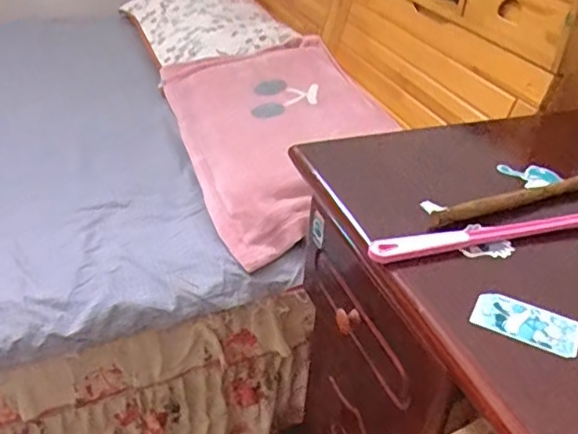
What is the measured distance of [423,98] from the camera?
1264 millimetres

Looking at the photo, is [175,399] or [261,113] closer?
[175,399]

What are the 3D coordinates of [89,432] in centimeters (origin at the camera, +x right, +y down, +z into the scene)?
(-32.9, 35.5, 96.9)

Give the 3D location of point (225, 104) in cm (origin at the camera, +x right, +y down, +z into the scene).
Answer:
(-14.5, -25.5, 133.3)

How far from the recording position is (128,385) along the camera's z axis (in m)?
0.951

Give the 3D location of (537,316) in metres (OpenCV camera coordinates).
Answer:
(0.202, 0.081, 0.477)

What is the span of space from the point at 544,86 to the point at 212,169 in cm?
62.3

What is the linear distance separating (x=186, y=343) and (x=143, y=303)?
9.7 centimetres

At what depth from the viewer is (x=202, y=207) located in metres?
1.131

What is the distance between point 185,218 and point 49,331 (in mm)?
333

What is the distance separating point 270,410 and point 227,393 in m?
0.108

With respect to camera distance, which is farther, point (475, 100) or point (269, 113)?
point (269, 113)

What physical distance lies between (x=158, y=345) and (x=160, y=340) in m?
0.012

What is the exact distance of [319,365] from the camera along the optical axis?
0.904 metres

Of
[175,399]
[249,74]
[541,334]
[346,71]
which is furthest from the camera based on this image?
[346,71]

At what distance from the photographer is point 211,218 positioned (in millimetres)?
1053

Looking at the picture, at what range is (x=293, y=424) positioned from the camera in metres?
1.133

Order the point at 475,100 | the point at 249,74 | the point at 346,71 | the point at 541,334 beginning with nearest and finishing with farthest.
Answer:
the point at 541,334
the point at 475,100
the point at 249,74
the point at 346,71

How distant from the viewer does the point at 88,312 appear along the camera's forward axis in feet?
2.894

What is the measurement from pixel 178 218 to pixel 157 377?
29.1 centimetres

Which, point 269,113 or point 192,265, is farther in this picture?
point 269,113

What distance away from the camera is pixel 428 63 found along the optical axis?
124.3cm

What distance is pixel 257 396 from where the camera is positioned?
1080 millimetres
